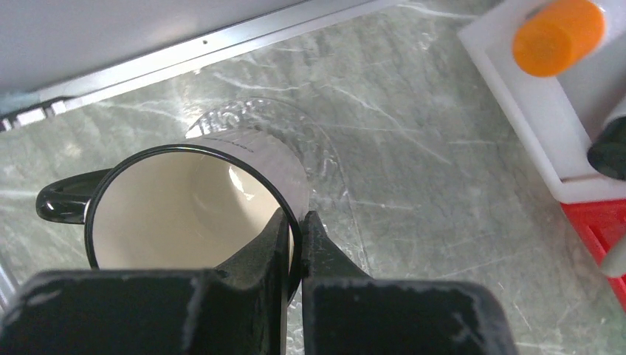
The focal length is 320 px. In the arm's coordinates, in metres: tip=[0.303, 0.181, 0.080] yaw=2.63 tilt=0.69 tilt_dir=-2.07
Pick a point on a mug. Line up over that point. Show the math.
Mug: pixel (173, 210)
Going straight down, the gripper lands at: (304, 185)
Gap right in the image: about -0.069 m
Gap up in the image: about -0.004 m
Image right, in the arm's axes = (cos(yaw), sin(yaw)) = (cos(2.63), sin(2.63)) = (-0.872, 0.490)
Image up, in the arm's axes = (-sin(yaw), cos(yaw)) = (-0.490, -0.872)
Move = gap right * image right + gap up * image up = -0.069 * (-0.872, 0.490) + (-0.004) * (-0.490, -0.872) = (0.062, -0.030) m
Goal = tip + move = (0.303, 0.181) + (0.062, -0.030) = (0.365, 0.151) m
Distance to move = sqrt(0.062^2 + (-0.030)^2) = 0.069 m
Already lined up (within 0.02 m)? 0.069 >= 0.02, so no
